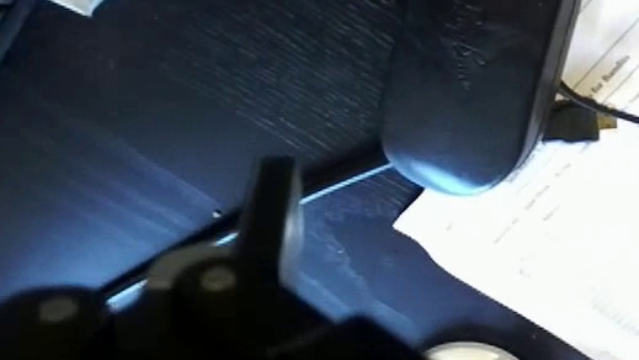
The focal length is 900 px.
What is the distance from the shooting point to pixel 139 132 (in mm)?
489

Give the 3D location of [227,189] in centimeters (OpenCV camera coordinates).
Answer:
(-5.0, 0.4, 50.2)

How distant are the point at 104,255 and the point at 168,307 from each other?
0.44 metres

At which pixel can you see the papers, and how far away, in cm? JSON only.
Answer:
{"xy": [632, 223], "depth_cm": 46.9}

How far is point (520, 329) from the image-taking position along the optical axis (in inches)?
20.61

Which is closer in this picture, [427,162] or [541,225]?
[427,162]

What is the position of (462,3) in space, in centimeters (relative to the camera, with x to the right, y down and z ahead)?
(6.0, -7.5, 37.5)

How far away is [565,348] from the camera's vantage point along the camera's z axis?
0.53 metres

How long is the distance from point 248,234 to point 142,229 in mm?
407

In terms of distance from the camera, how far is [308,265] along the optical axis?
0.53 m

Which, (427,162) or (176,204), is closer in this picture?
(427,162)

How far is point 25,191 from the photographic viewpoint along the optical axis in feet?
1.72

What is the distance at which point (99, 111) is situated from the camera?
0.48 m

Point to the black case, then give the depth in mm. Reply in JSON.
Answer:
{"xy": [494, 11], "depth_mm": 370}

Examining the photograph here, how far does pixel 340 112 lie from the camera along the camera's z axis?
463 mm

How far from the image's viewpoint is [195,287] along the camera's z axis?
11.5cm

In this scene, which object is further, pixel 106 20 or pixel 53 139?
pixel 53 139

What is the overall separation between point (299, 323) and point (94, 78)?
0.39 m

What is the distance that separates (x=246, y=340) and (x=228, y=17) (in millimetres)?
354
